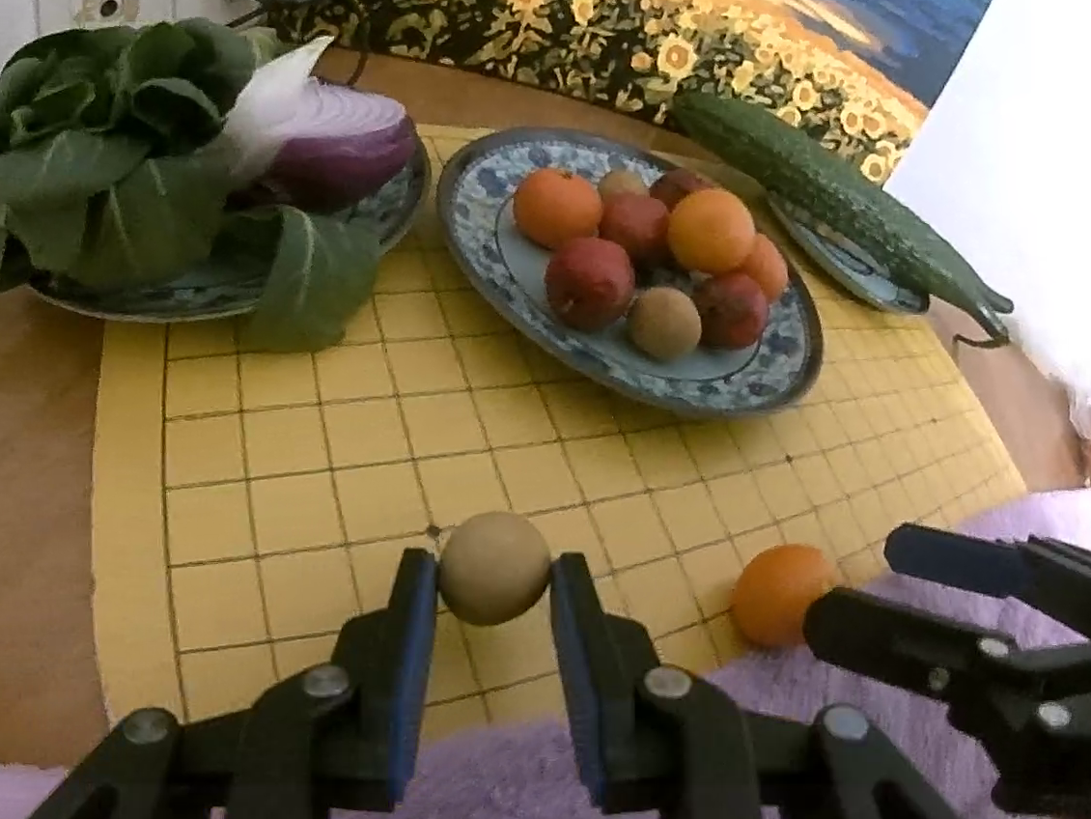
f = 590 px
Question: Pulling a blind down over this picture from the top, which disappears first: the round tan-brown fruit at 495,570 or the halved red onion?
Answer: the halved red onion

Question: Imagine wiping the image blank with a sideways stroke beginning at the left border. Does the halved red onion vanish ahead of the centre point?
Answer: yes

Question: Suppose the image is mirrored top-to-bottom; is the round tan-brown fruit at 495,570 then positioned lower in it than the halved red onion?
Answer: no

